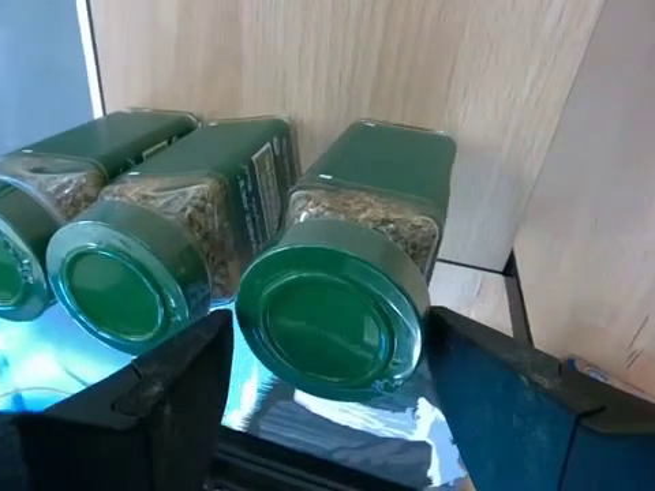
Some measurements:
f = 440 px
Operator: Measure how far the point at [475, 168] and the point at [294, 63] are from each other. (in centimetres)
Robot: About 8.3 cm.
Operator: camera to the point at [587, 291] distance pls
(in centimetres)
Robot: It's 24.2 cm away.
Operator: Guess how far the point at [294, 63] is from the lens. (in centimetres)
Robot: Depth: 17.4 cm.
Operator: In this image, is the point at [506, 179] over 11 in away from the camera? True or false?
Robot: false
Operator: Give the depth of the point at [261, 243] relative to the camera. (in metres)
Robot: Depth: 0.153 m.
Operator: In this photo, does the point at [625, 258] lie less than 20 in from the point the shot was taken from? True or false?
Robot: true
